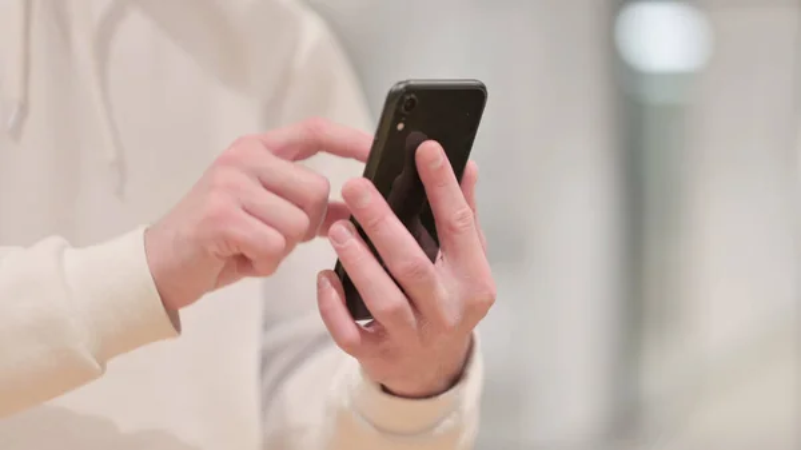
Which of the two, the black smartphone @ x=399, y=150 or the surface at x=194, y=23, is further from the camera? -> the surface at x=194, y=23
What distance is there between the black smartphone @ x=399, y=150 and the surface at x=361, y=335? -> about 0.107 m
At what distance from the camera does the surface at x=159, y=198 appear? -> about 0.874 m
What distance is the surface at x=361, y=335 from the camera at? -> about 0.690 m
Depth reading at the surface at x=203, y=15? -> about 0.903 m
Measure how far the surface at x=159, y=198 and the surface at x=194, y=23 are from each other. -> about 0.134 m
